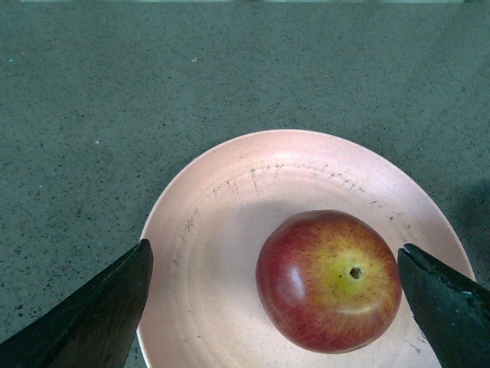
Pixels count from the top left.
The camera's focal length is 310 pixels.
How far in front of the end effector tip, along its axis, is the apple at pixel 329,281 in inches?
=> 1.0
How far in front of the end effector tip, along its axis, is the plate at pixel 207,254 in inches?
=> 3.5
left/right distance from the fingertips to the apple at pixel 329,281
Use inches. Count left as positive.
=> -1.3
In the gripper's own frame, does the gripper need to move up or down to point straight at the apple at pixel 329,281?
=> down
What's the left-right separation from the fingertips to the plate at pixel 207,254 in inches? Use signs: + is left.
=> 1.4
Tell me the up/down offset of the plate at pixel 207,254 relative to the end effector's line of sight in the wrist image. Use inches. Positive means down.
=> 3.1
